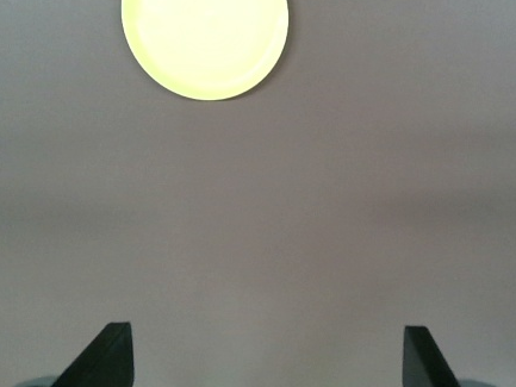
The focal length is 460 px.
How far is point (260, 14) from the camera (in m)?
0.524
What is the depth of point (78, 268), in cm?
61.3
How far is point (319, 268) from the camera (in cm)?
62.5
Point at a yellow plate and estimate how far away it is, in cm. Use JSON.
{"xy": [203, 6], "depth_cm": 52.1}
